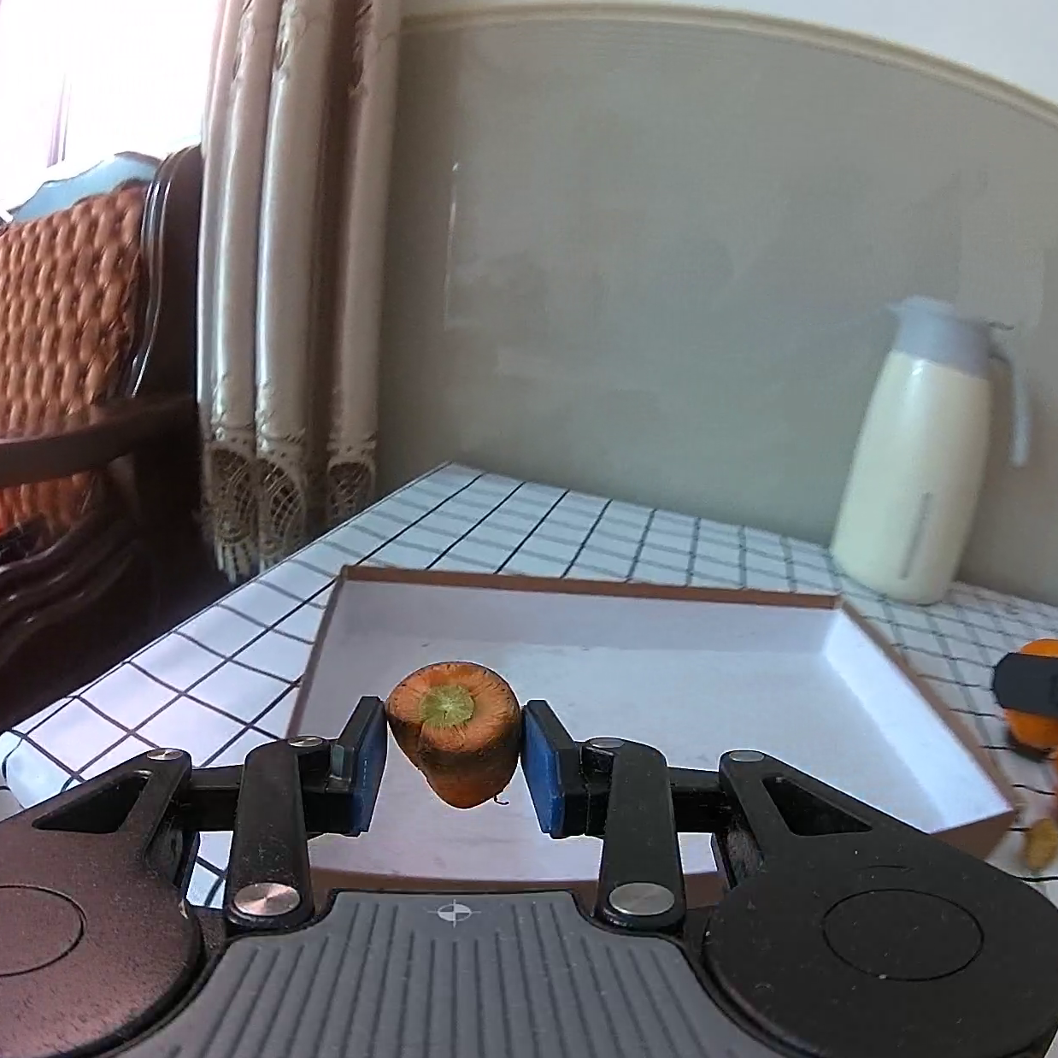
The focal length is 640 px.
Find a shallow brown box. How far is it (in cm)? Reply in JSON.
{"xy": [625, 690], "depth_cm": 34.8}
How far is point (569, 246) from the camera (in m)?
0.607
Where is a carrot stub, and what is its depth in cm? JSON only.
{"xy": [454, 731], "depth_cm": 13.8}
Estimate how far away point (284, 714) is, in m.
0.313
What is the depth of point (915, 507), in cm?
44.6
